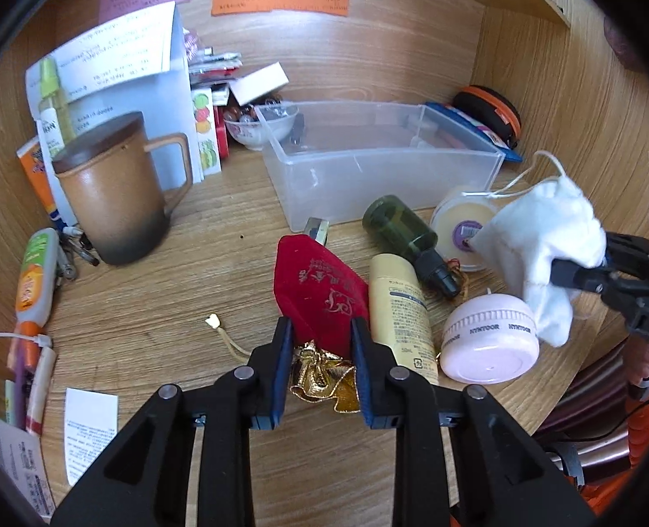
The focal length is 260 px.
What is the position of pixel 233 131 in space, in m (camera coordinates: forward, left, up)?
(0.288, 0.118, 0.173)

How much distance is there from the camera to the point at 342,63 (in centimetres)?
32.9

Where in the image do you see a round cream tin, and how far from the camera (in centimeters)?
(461, 228), 18.3 centimeters

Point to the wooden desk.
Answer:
[157,295]

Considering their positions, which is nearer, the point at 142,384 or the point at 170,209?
the point at 142,384

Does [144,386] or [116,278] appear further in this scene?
[116,278]

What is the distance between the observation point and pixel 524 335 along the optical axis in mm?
100

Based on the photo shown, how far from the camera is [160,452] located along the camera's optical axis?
1.60 inches

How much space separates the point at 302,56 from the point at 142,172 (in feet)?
1.02

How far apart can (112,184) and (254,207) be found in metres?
0.14

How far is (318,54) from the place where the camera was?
0.31 meters

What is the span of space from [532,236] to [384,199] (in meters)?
0.12

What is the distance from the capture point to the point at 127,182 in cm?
14.1

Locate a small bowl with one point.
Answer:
(257, 127)

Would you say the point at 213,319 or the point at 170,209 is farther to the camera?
the point at 170,209

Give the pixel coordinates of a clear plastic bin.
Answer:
(378, 157)

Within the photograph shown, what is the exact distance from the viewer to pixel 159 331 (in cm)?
14.8

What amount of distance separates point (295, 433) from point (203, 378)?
0.211ft

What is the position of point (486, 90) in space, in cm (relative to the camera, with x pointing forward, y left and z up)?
(33.7, -31.4, 33.3)

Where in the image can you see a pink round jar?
[490, 341]

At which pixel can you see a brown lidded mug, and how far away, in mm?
(115, 191), 135 mm

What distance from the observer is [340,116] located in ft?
0.97

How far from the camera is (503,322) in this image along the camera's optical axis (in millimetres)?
107
